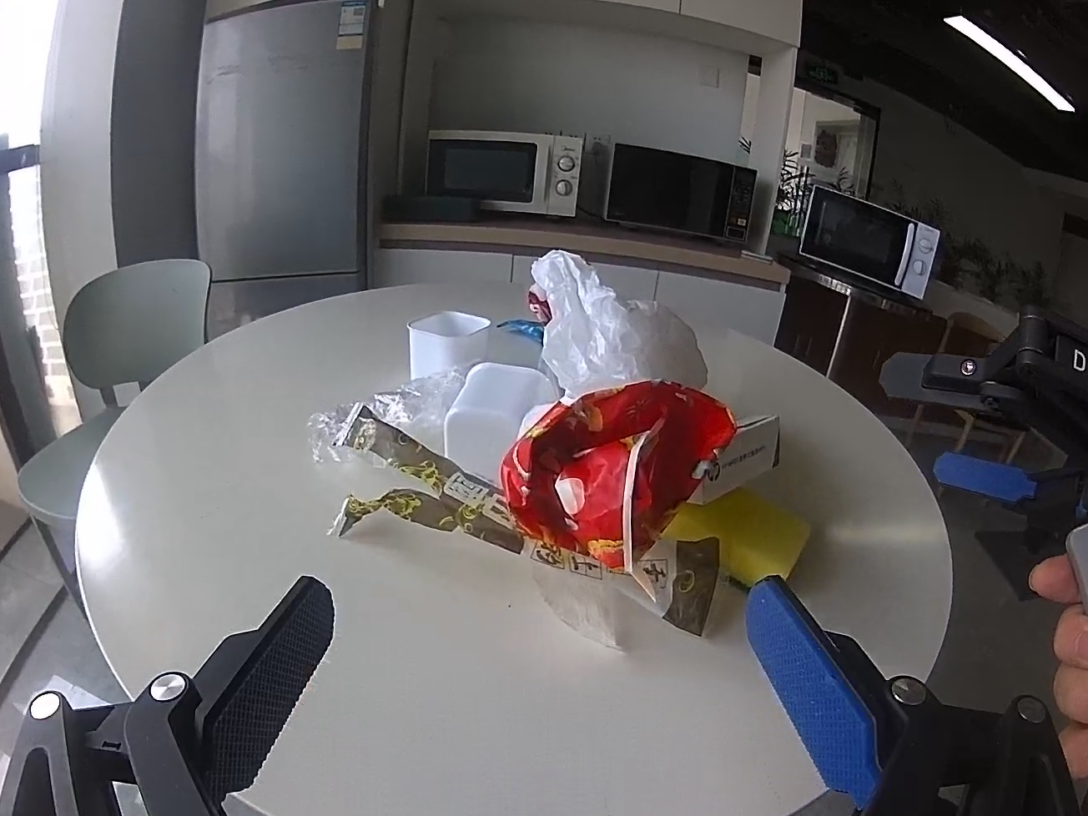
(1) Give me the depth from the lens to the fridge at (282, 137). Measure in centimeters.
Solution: It's 100.8 centimeters away.
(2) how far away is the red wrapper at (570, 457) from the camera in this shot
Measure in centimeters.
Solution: Around 21.6 centimeters.
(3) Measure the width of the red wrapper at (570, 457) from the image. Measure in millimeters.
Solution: Around 69 millimeters, I'd say.
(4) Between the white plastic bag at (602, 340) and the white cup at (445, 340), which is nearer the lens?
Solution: The white plastic bag is closest.
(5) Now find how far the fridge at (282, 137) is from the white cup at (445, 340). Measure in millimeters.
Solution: It comes to 1088 millimeters.
